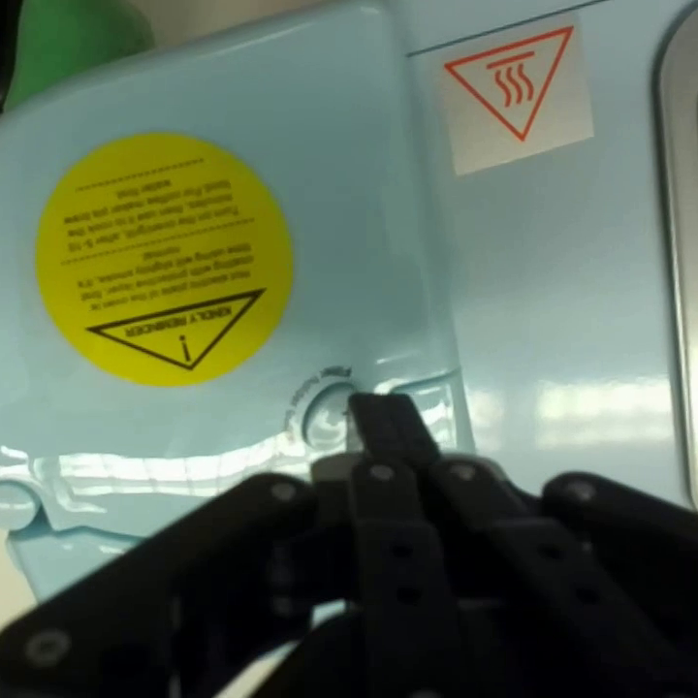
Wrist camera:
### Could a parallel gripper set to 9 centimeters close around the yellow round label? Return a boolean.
true

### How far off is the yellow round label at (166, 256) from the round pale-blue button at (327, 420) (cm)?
about 6.2 centimeters

